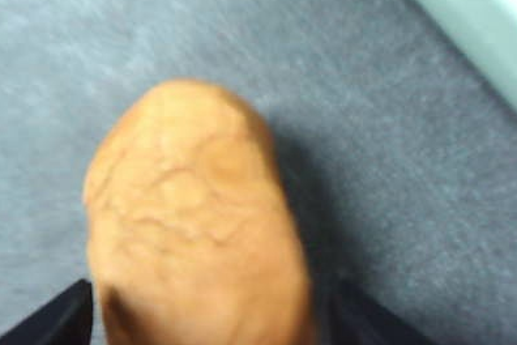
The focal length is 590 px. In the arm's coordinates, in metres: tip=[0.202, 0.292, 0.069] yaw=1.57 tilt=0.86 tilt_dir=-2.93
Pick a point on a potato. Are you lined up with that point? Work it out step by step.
Potato: at (196, 263)
Where the gripper would land if lowered straight down: (211, 297)
Error right in the image ≈ 0.001 m
Error up in the image ≈ 0.002 m
Image right, in the arm's axes = (cos(yaw), sin(yaw)) = (cos(1.57), sin(1.57)) = (0.001, 1.000)
Image up, in the arm's axes = (-sin(yaw), cos(yaw)) = (-1.000, 0.001)
Move = error right × image right + error up × image up = 0.001 × (0.001, 1.000) + 0.002 × (-1.000, 0.001) = (-0.002, 0.001) m
Goal = tip + move = (0.202, 0.292) + (-0.002, 0.001) = (0.200, 0.293) m
Length of the move = √((-0.002)² + 0.001²) = 0.002 m
Lined up (within 0.02 m)? 0.002 < 0.02, so yes
